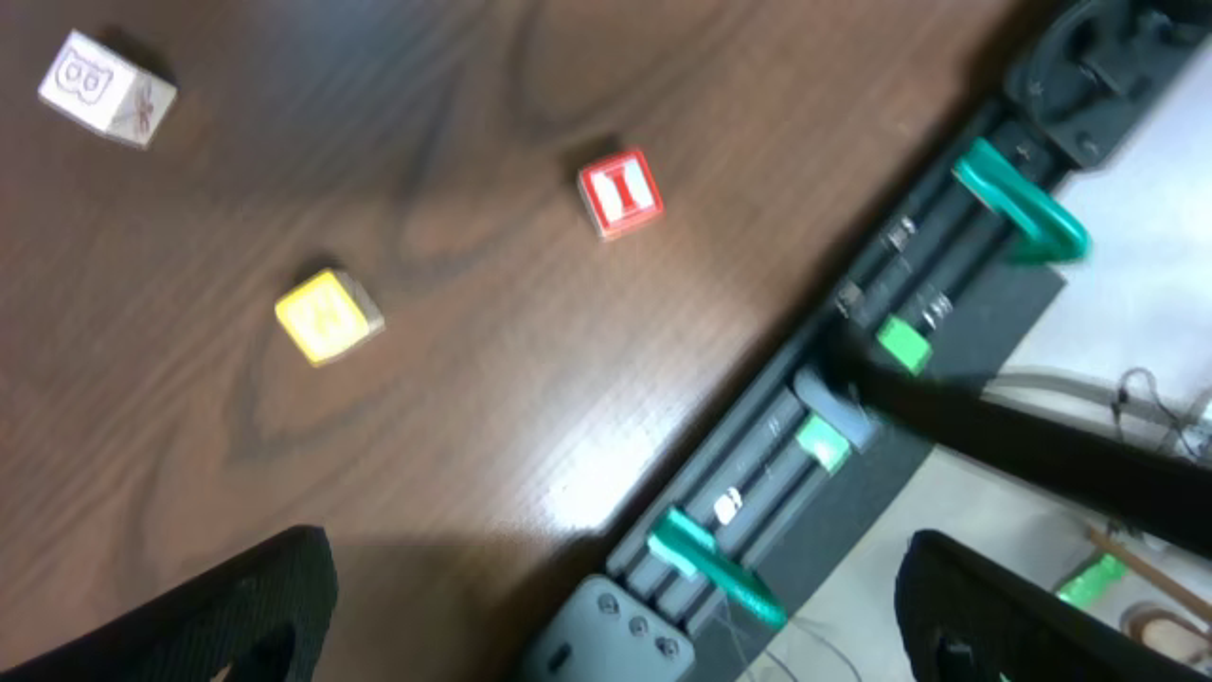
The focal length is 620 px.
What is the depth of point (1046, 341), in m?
0.330
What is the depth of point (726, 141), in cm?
30.7
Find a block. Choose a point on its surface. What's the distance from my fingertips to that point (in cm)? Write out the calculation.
Where the fingertips would meet: pixel (604, 560), depth ≈ 9.5 cm
Block: pixel (99, 88), depth ≈ 25.2 cm
Forward = object depth - fingertip depth = 25.2 - 9.5 = 15.7 cm
Right of the fingertips ≈ -21.0 cm
Down from the fingertips ≈ -13.9 cm
Straight-line distance = √(forward² + right² + down²) = √(15.7² + (-21.0)² + (-13.9)²) = 29.7 cm
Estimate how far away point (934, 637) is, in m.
0.083
